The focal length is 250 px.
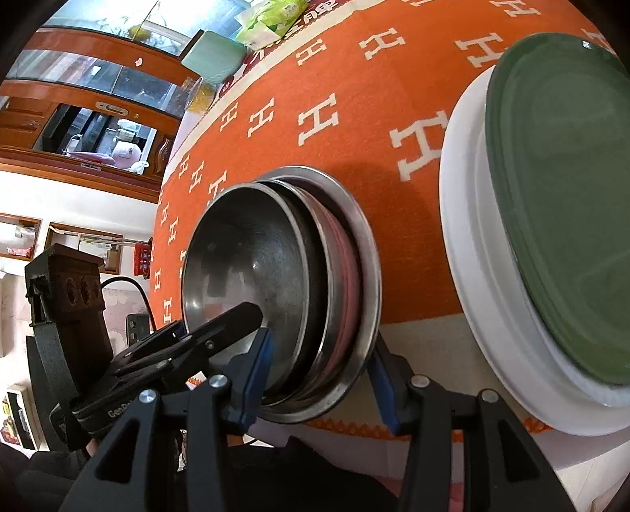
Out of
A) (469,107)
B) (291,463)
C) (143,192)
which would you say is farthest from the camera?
(143,192)

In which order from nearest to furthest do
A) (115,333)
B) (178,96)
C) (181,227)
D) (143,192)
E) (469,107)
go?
(469,107), (181,227), (178,96), (143,192), (115,333)

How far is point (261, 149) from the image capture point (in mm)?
253

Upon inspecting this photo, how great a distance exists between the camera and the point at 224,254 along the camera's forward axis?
0.171m

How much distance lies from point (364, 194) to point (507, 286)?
4.22 inches

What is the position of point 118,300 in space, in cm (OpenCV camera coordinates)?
(-133.1, 27.7, 124.5)

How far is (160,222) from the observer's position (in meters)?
0.490

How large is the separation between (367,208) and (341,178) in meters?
0.035

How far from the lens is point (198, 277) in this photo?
171 mm

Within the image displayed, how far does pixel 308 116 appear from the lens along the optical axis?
21.2 cm

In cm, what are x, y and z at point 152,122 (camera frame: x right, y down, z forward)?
(-66.1, -55.5, 73.0)

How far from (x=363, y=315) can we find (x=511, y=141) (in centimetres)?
9.9

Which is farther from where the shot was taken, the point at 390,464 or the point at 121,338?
the point at 121,338

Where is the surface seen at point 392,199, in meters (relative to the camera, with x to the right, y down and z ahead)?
(0.048, -0.036, 0.147)

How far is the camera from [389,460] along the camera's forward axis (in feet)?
0.371

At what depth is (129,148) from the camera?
1106mm

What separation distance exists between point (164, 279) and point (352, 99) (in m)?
0.426

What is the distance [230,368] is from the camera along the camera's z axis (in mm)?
85

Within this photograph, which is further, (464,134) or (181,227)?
(181,227)

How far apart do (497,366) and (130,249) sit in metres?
1.809

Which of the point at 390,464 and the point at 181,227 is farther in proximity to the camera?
the point at 181,227

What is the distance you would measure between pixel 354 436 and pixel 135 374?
14.1 cm

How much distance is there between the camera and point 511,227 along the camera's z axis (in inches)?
2.80
